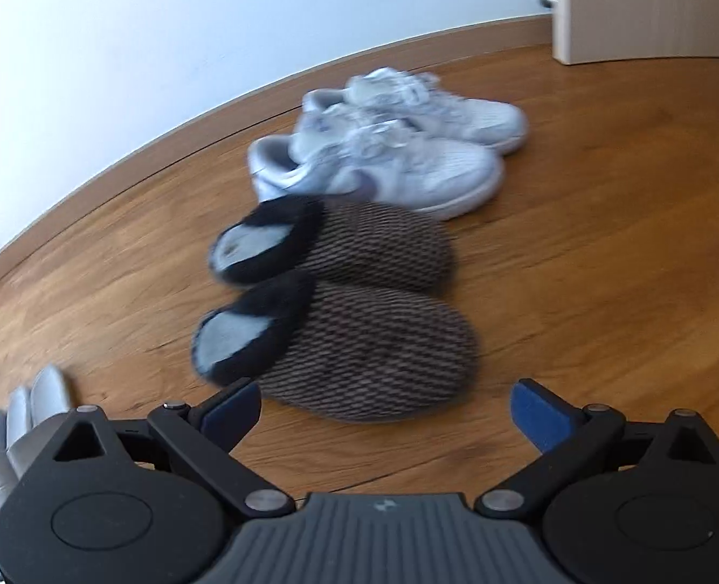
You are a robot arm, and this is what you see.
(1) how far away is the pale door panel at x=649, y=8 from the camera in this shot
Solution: 14.5 inches
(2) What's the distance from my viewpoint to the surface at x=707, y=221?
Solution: 11.0 inches
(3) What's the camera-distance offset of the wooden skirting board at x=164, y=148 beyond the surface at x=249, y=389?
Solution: 16.7 inches
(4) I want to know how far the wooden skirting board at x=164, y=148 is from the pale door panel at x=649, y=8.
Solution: 31.0 inches
